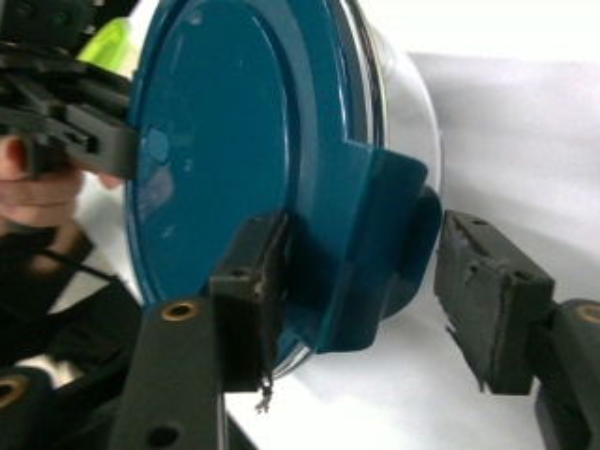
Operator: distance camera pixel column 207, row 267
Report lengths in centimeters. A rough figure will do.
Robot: 17 centimetres
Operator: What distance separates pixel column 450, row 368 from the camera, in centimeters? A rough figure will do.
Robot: 14 centimetres
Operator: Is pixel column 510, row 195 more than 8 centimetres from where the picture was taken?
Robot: yep
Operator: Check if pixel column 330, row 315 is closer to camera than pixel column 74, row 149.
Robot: yep
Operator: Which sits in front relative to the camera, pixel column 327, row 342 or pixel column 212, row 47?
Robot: pixel column 327, row 342
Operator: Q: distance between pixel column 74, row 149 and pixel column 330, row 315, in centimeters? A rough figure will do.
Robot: 17 centimetres
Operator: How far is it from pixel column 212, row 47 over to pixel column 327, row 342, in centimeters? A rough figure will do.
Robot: 11 centimetres
